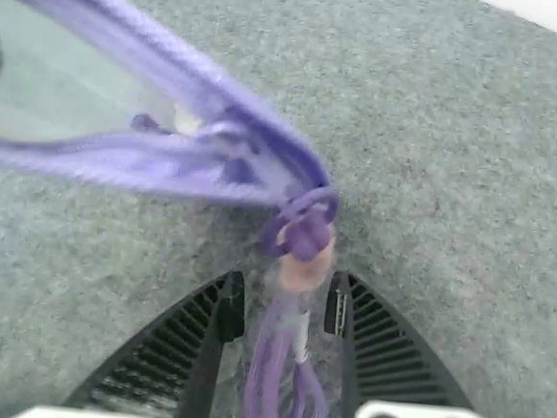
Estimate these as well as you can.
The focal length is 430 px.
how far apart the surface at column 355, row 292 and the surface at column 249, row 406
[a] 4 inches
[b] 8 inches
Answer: [a] 4 inches
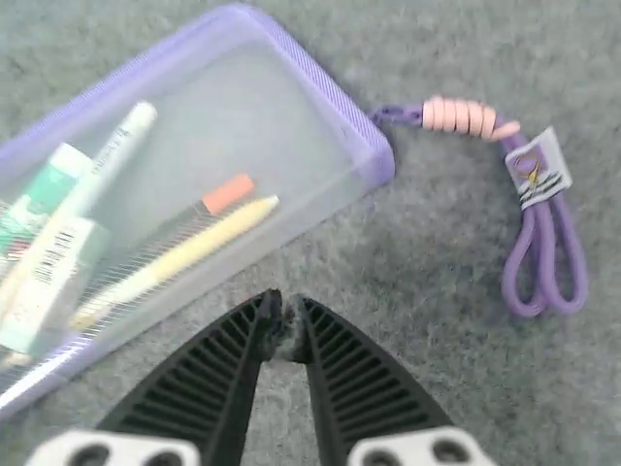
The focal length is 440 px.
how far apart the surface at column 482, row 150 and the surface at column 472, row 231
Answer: 2 inches
